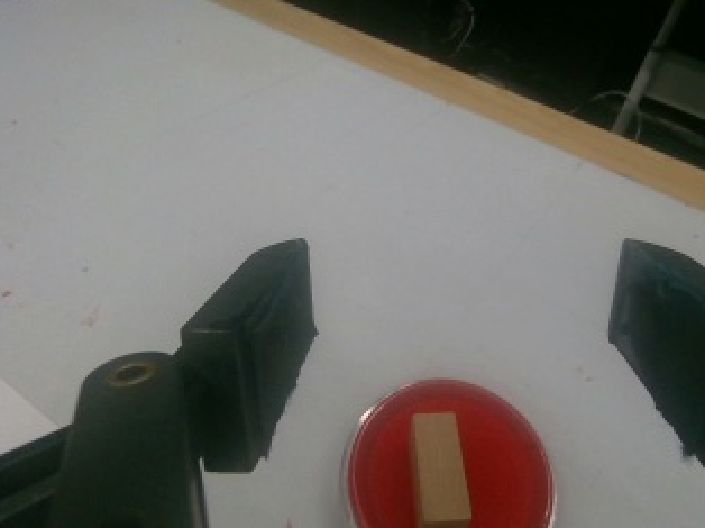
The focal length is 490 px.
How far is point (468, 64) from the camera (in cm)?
185.3
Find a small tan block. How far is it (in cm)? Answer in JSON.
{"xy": [438, 466], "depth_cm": 15.6}
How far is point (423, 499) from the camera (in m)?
0.148
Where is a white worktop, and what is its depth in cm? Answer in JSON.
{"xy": [117, 135], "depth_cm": 31.7}
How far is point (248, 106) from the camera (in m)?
0.362
